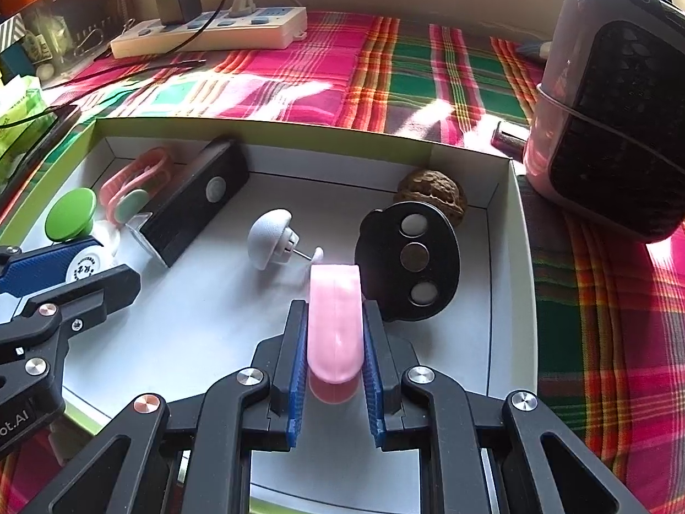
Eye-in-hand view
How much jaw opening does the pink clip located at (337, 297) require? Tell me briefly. Approximately 2 cm.
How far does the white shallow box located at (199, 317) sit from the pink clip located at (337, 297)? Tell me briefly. ~6 cm
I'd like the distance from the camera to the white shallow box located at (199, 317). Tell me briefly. Its depth is about 13 cm.
